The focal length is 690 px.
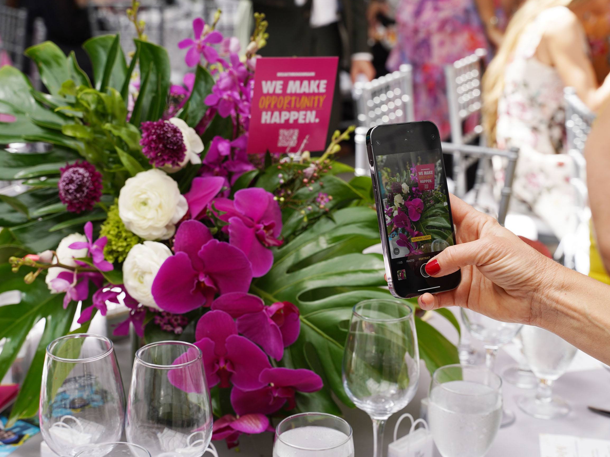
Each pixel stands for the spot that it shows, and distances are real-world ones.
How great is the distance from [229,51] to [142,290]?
1.29 feet

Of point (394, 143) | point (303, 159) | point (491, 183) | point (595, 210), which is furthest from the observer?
point (491, 183)

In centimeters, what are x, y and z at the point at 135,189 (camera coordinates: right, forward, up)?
(-22, 90, 5)

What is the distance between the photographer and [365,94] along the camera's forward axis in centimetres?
221

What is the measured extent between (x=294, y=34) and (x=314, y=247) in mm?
1773

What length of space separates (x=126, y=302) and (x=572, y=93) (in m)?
1.74

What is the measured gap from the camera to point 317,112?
41.9 inches

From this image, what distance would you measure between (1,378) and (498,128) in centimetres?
223

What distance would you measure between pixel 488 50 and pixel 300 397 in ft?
11.7

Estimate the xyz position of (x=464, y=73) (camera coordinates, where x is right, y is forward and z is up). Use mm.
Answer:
(711, 3058, 688)

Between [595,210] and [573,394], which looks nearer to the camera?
[573,394]

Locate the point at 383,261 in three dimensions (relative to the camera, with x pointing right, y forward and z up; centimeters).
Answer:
(11, 98, -5)

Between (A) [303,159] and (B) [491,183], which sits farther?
(B) [491,183]

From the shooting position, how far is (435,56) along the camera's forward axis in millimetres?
3870

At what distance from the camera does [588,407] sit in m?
1.08

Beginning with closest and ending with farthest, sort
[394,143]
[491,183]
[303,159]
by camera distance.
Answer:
[394,143], [303,159], [491,183]

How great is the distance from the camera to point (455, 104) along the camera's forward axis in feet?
9.34

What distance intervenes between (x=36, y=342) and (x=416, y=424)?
590 millimetres

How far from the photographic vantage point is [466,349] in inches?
48.8

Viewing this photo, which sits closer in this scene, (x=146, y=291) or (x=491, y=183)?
(x=146, y=291)

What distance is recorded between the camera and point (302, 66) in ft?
3.36

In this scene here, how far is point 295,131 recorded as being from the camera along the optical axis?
105 centimetres

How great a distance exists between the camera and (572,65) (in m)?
2.48
